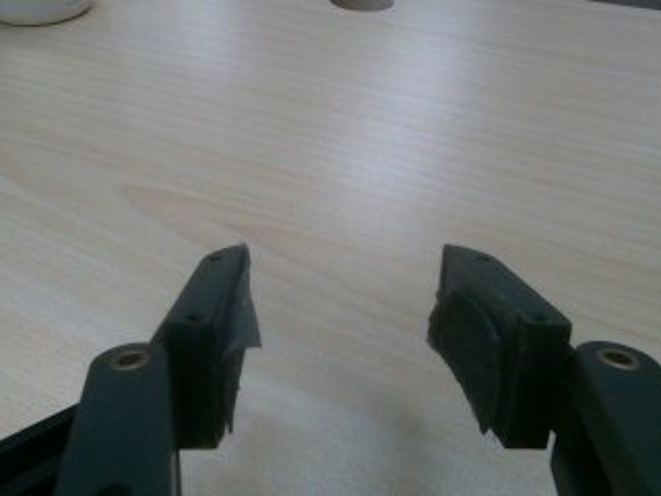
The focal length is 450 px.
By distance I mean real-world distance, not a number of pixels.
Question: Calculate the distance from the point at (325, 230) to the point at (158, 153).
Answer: 8.7cm

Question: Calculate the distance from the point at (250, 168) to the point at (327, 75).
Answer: 9.0cm

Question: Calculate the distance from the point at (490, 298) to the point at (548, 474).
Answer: 5.5cm

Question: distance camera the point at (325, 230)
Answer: 16.7cm

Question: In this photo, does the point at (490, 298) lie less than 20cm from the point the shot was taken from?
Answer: yes

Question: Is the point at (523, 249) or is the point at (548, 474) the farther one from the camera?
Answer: the point at (523, 249)

